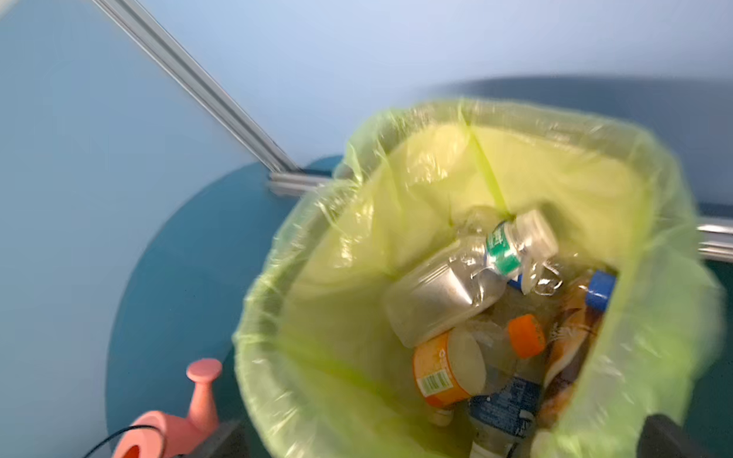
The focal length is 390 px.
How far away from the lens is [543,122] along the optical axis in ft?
0.866

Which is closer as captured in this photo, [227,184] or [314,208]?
[314,208]

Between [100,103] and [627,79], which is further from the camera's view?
[100,103]

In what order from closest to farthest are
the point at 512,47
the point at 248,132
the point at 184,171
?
the point at 512,47 → the point at 184,171 → the point at 248,132

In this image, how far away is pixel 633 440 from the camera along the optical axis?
0.161m

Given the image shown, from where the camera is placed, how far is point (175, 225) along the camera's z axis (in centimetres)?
72.1

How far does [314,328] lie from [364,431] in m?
0.088

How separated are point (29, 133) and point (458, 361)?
0.604m

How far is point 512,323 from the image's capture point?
36.2cm

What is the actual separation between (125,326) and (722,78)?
32.33 inches

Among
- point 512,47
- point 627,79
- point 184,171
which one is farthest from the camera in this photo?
point 184,171

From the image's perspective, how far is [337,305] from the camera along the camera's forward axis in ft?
1.125

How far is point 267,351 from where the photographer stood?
29.3 centimetres

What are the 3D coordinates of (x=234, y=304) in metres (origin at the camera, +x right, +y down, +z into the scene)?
(-0.238, 0.130, 0.802)

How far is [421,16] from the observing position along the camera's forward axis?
371mm

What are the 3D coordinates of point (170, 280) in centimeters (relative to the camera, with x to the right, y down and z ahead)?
(-31.6, 7.8, 72.9)

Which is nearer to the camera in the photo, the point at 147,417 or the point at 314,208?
the point at 314,208

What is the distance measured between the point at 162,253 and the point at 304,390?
53.4 centimetres

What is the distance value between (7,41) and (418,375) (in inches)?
24.20

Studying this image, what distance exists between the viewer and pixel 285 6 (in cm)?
46.2

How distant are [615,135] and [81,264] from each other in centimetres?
70.6

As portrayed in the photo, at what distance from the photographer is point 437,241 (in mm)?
394

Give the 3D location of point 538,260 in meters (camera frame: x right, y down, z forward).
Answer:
(0.155, 0.026, 0.334)
